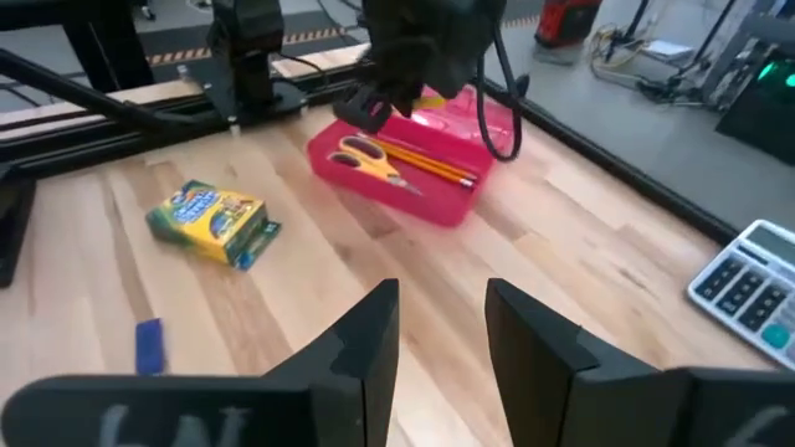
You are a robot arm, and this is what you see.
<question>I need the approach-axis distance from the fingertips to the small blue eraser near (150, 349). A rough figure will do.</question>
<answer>18 centimetres in the pointing direction.</answer>
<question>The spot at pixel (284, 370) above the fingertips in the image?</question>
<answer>No.</answer>
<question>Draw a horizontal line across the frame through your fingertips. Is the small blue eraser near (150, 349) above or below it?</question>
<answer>In the frame, the small blue eraser near (150, 349) is below the fingertips.</answer>
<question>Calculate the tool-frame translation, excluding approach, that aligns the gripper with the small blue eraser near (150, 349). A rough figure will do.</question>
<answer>You'd move 22 centimetres to the left and 16 centimetres down.</answer>
